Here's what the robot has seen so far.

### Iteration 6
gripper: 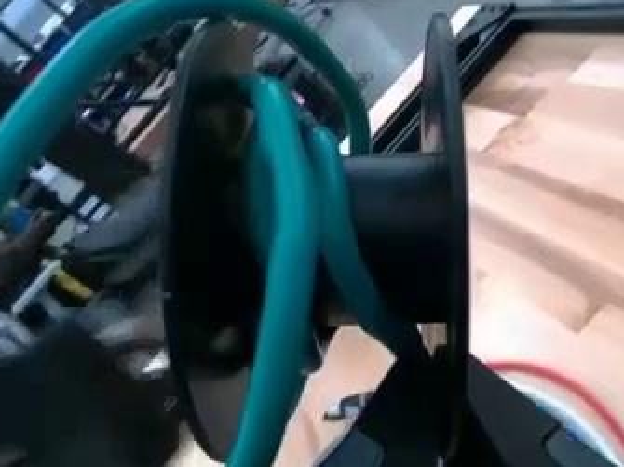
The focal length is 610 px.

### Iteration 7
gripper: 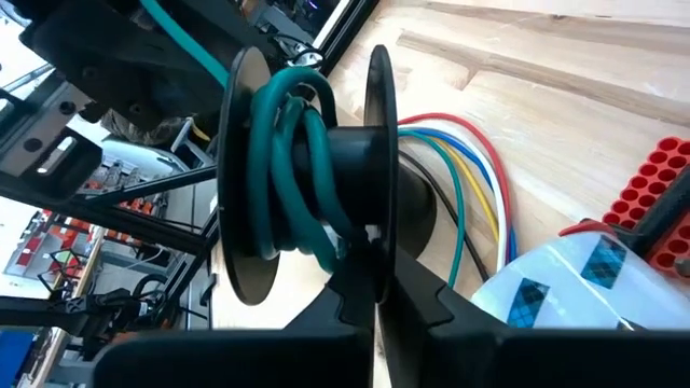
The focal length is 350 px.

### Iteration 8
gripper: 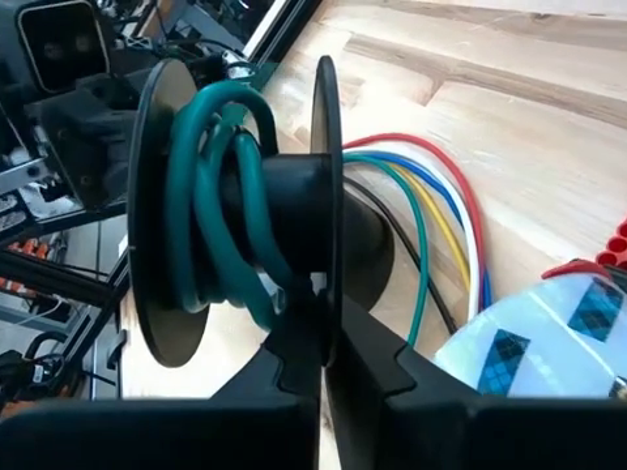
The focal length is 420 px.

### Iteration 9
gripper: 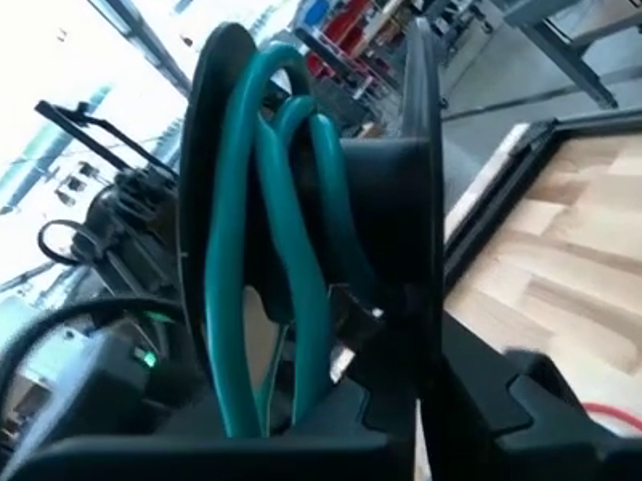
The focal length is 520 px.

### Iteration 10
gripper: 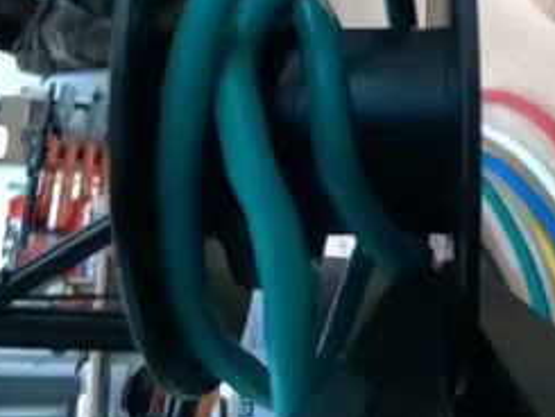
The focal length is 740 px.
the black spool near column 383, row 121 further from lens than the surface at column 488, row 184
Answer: no
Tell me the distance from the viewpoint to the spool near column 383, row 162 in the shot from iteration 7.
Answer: Around 10.2 cm.
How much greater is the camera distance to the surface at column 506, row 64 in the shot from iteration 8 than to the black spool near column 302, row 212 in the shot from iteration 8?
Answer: The gap is 20.7 cm.
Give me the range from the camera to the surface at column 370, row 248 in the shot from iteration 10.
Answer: Depth: 9.8 cm.
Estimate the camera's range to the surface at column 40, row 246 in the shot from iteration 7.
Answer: Close to 354.7 cm.
